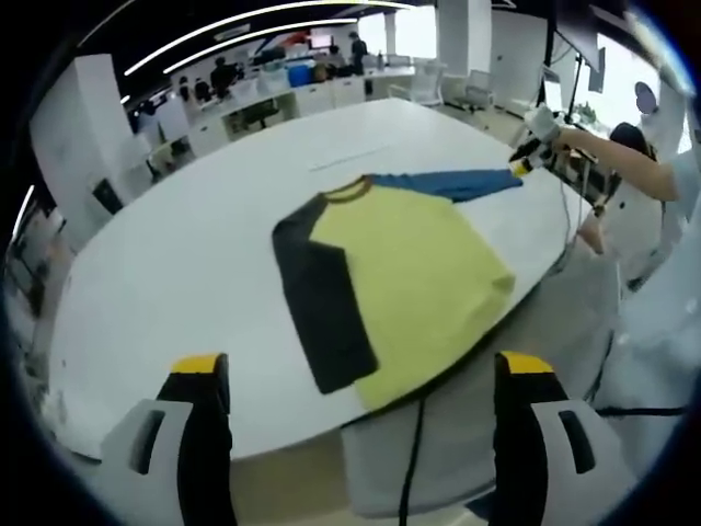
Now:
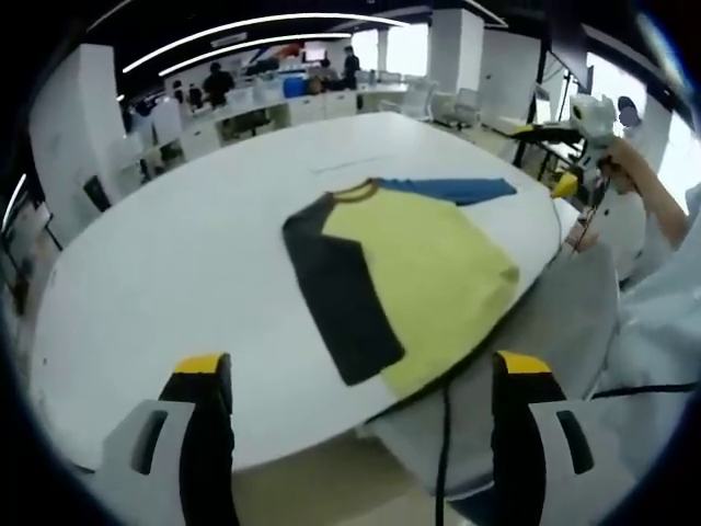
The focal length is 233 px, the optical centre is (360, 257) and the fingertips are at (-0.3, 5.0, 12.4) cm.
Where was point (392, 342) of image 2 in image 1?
[368, 354]
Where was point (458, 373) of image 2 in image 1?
[434, 388]
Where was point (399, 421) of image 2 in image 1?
[366, 432]
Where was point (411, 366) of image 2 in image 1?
[384, 379]
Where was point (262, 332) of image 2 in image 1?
[250, 338]
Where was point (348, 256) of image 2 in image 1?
[331, 265]
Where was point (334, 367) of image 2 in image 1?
[311, 376]
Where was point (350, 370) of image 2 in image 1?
[325, 380]
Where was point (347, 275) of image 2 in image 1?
[330, 284]
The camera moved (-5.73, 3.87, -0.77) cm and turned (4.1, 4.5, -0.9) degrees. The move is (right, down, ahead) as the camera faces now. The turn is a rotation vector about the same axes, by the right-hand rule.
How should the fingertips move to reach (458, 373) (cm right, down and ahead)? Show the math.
Same point in image 1: (434, 388)
Lens distortion: too large to triangulate
Depth by eye ≈ 26.0 cm
Right of the camera ≈ 12.9 cm
Down from the camera ≈ 15.2 cm
From the fingertips = (right, down, depth) − fingertips = (12.9, 15.2, 26.0) − (-0.3, 5.0, 12.4) = (13.2, 10.2, 13.6) cm
Would closing now pinch that exact spot? no
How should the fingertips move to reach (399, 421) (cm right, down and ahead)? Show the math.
Same point in image 1: (366, 432)
Lens distortion: too large to triangulate
Depth by eye ≈ 22.2 cm
Right of the camera ≈ 4.6 cm
Down from the camera ≈ 19.3 cm
From the fingertips = (right, down, depth) − fingertips = (4.6, 19.3, 22.2) − (-0.3, 5.0, 12.4) = (4.9, 14.3, 9.8) cm
Would closing now pinch that exact spot? no
